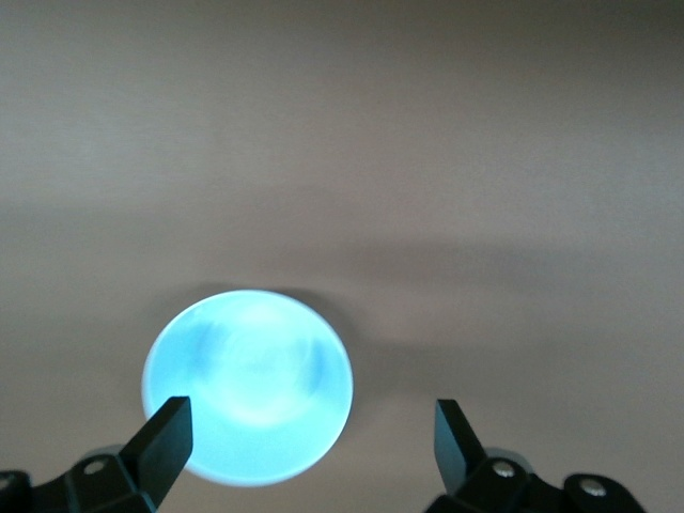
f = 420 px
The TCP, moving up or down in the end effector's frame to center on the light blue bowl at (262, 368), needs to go 2.7 cm down.
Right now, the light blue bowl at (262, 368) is 12.3 cm from the gripper tips.
